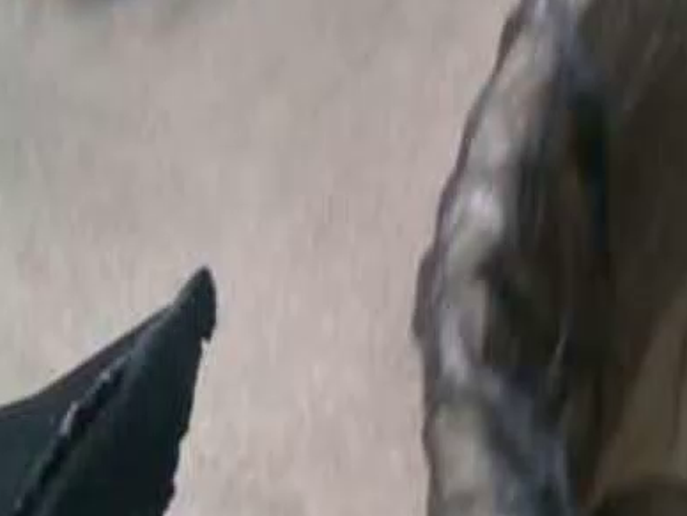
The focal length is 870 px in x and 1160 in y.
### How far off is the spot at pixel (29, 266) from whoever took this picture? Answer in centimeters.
52.6 cm.

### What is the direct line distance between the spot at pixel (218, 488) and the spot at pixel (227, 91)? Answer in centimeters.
20.3 cm.

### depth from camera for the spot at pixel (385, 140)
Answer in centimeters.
50.7 cm.

